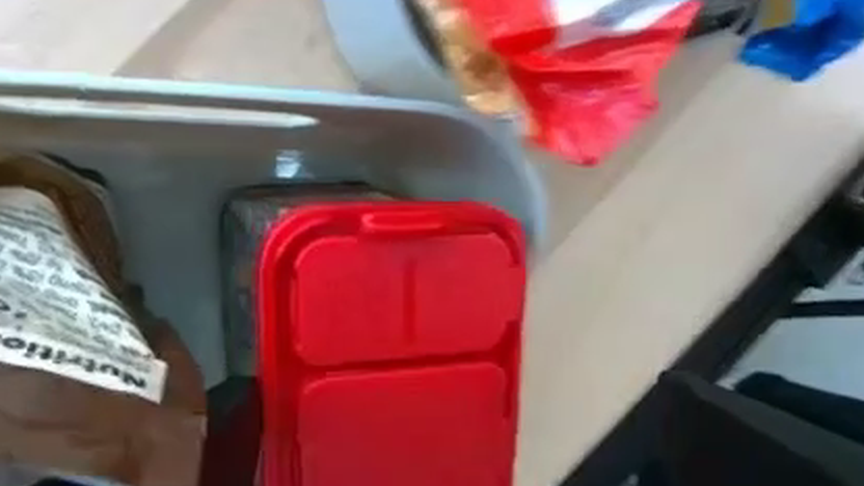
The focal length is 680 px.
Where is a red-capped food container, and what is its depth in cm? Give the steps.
Pixel: (389, 275)
Edge pixels: (262, 389), (518, 389)
Size in pixels = 518 - 262 = 256 px
Physical size ≈ 4.2 cm
Distance from the camera = focal length * physical size / size in pixels = 680 * 4.2 / 256 = 11.2 cm
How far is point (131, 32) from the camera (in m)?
0.170
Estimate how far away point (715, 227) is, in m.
0.225
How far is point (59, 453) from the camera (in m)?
0.074
